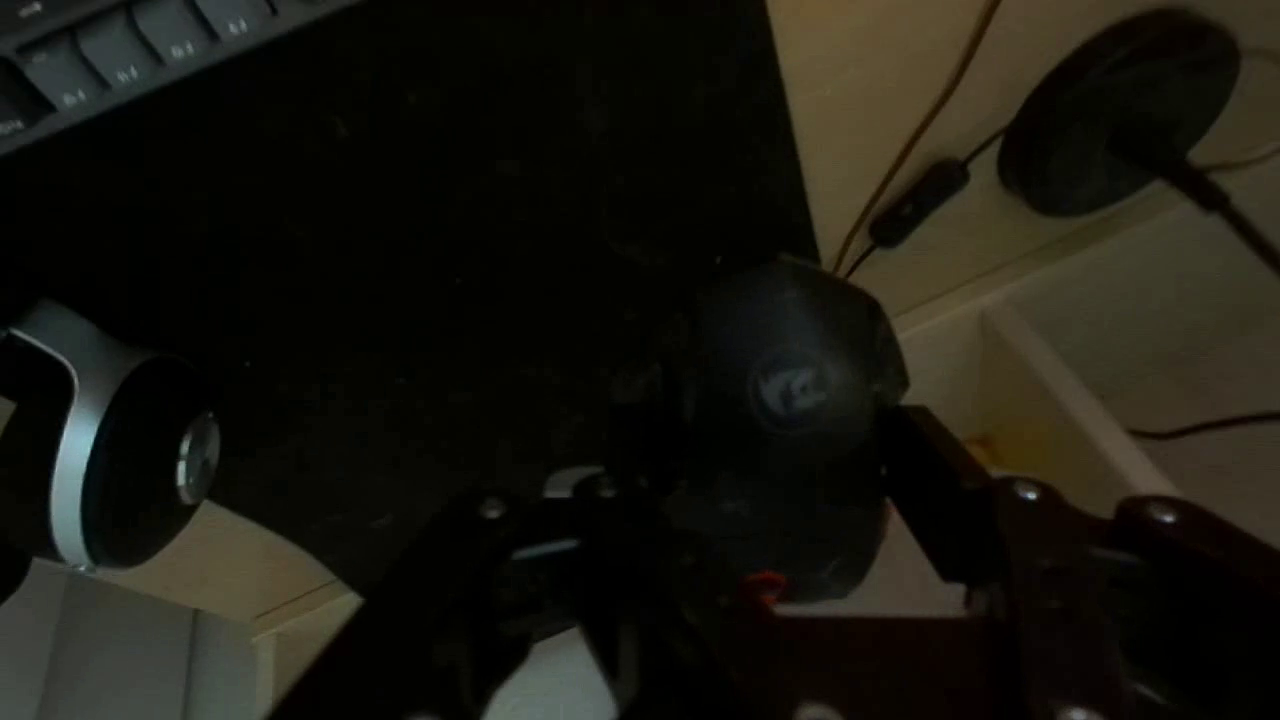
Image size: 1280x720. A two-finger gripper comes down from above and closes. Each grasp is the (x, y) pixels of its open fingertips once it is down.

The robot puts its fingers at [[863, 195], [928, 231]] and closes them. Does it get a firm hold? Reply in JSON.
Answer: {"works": true}

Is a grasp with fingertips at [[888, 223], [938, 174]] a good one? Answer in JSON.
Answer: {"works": false, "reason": "too_narrow"}

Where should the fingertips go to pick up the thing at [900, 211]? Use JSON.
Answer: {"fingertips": [[868, 256], [969, 137]]}

